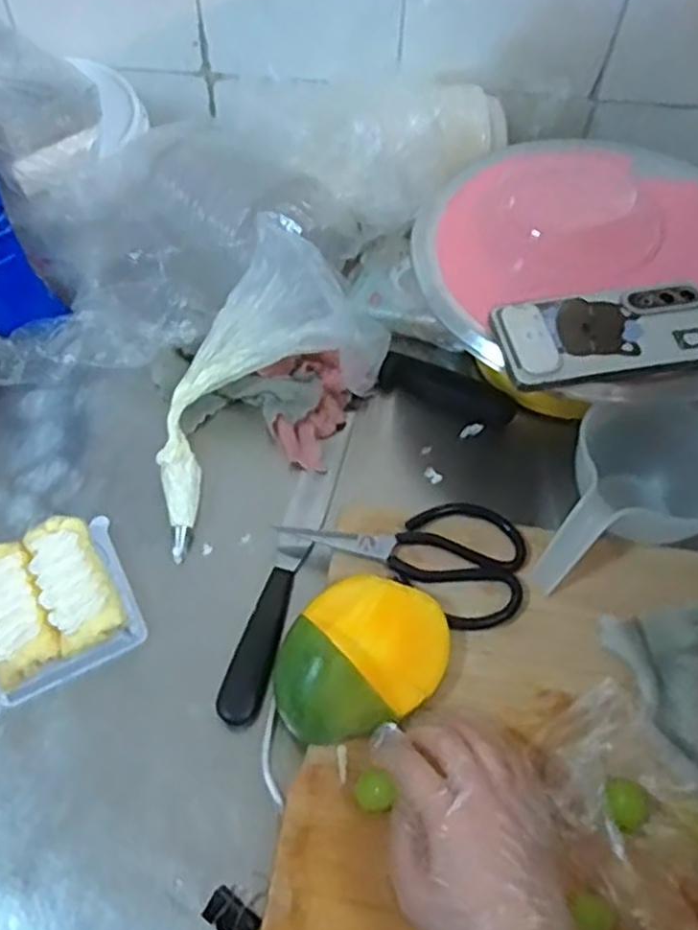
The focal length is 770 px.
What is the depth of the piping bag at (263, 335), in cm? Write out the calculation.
Opposite edges: (325, 259), (176, 563)
Real span ≈ 27.3 cm
Span in pixels = √((325 - 176)² + (563 - 259)²) = 339 px
Depth = focal length · real span / span in pixels = 770 · 27.3 / 339 = 62.0 cm
